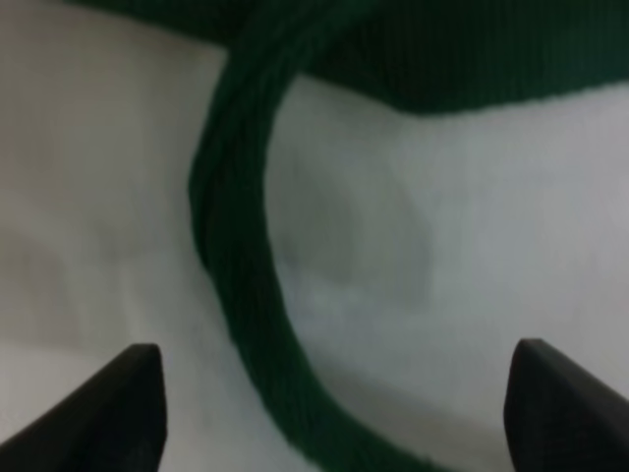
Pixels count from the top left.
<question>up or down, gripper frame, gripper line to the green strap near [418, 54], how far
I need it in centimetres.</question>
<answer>Up: 6 cm</answer>
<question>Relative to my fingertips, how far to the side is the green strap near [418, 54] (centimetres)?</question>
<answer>Right: 2 cm</answer>
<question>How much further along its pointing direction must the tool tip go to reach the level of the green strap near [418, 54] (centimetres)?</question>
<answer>~6 cm</answer>
